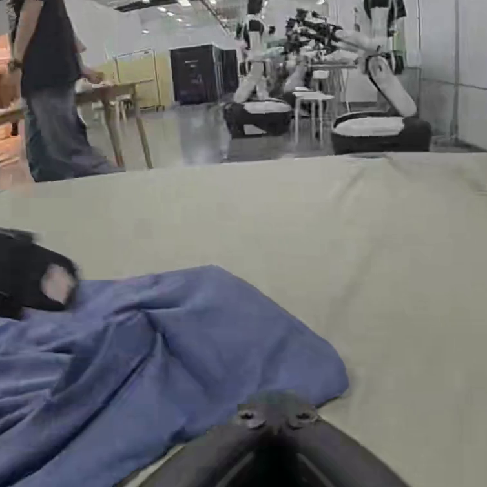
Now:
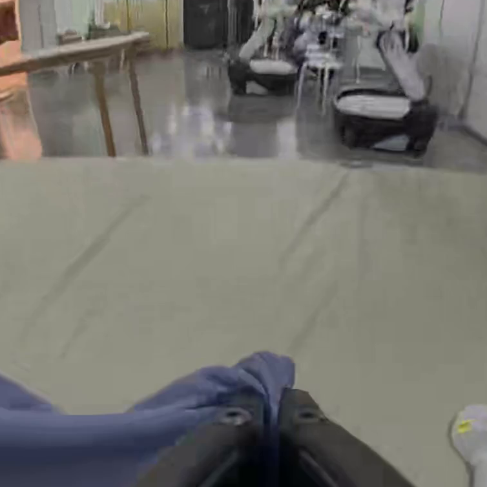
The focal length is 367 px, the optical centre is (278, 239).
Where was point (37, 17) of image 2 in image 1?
hidden
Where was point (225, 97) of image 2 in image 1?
[223, 142]
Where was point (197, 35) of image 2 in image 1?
[187, 91]
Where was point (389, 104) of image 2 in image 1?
[385, 123]
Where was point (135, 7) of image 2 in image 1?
[124, 66]
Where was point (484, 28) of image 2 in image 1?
[461, 43]
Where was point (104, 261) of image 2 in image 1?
[157, 233]
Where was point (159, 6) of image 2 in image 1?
[148, 64]
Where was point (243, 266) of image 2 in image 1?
[296, 220]
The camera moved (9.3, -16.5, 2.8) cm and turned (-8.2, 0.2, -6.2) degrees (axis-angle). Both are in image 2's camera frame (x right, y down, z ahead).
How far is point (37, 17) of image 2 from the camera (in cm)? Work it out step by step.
Same point in image 1: hidden, so can't triangulate
Depth: about 497.5 cm
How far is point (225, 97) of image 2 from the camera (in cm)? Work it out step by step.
Same point in image 1: (223, 142)
Lens distortion: too large to triangulate
Depth: about 361.6 cm
